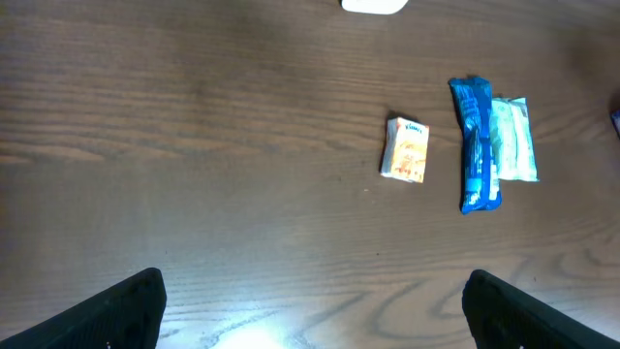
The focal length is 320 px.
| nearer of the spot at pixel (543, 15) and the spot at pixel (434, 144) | the spot at pixel (434, 144) |
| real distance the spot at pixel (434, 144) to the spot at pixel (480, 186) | 83 millimeters |
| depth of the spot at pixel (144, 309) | 89 millimeters |
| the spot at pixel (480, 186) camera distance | 428 millimeters |
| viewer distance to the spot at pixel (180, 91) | 338 millimeters |
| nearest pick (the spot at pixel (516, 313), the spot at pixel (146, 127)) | the spot at pixel (516, 313) |
